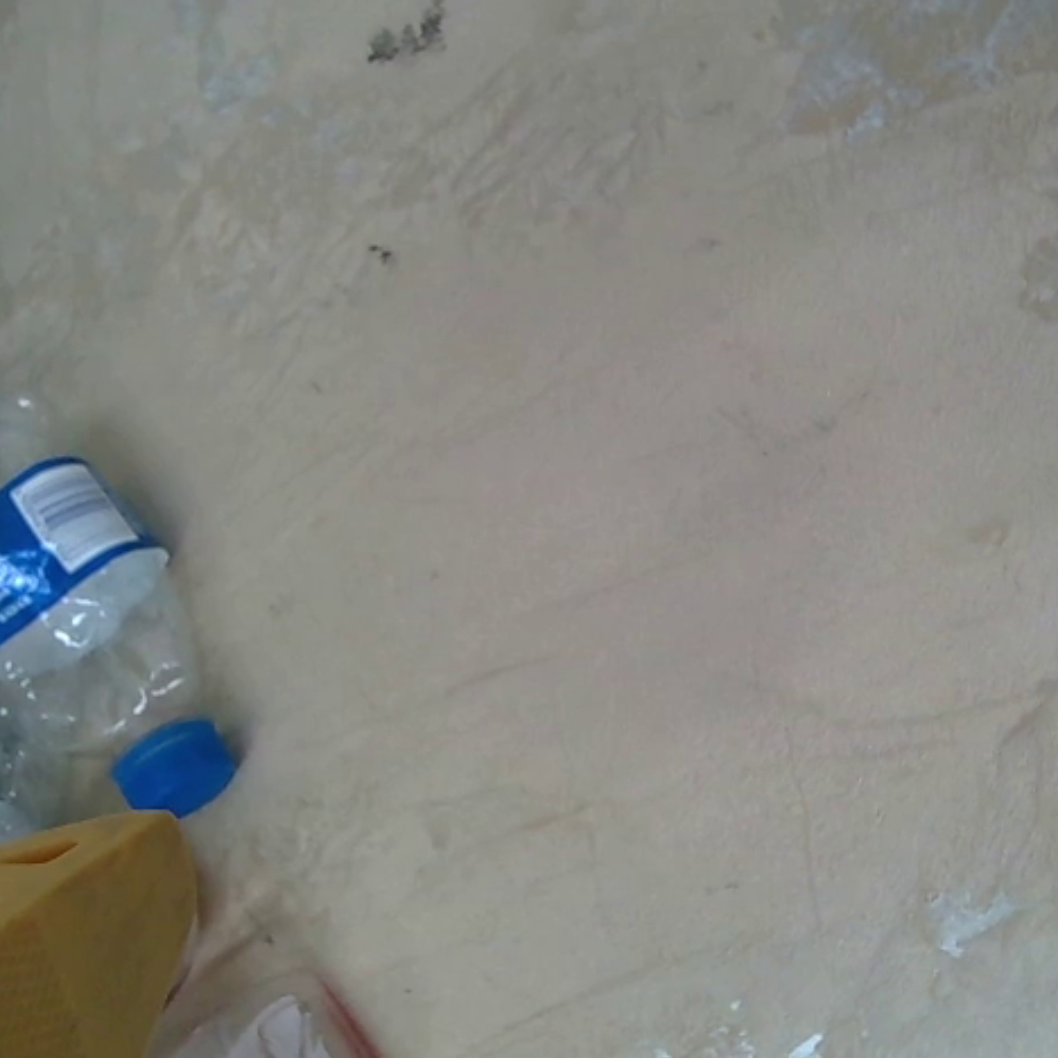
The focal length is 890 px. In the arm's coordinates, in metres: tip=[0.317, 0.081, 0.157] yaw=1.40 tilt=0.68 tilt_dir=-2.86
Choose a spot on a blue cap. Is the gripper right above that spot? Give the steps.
Blue cap: at (175, 769)
Spot straight below the gripper: (822, 738)
Offset right in the picture ≈ -0.185 m
Offset up in the picture ≈ -0.012 m
Picture right, in the arm's axes = (cos(yaw), sin(yaw)) = (cos(1.40), sin(1.40)) = (0.170, 0.985)
Picture up, in the arm's axes = (-sin(yaw), cos(yaw)) = (-0.985, 0.170)
Move = offset right · picture right + offset up · picture up = -0.185 · (0.170, 0.985) + (-0.012) · (-0.985, 0.170) = (-0.020, -0.184) m
New position = tip + move = (0.317, 0.081) + (-0.020, -0.184) = (0.297, -0.103) m
Length of the move = √((-0.020)² + (-0.184)²) = 0.185 m
Lined up (within 0.02 m)? 0.185 ≥ 0.02, so no
